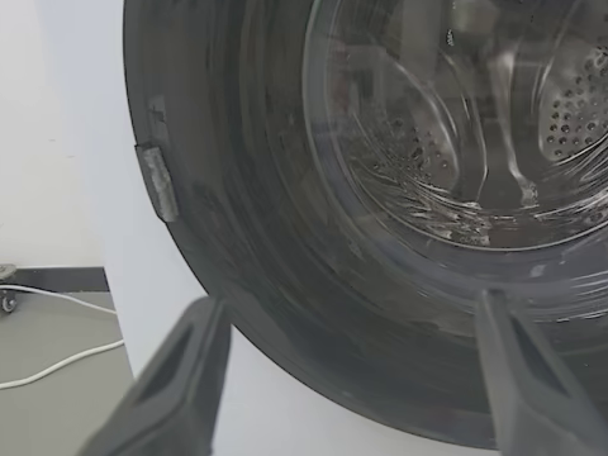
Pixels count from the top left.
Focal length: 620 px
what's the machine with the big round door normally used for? it's normally used for washing clothes.
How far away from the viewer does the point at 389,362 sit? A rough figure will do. 42 centimeters
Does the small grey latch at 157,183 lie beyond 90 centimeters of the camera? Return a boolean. false
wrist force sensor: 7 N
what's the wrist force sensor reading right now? the wrist force sensor is reading 7 N.
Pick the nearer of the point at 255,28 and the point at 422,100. the point at 255,28
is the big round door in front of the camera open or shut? it's shut
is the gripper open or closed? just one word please open
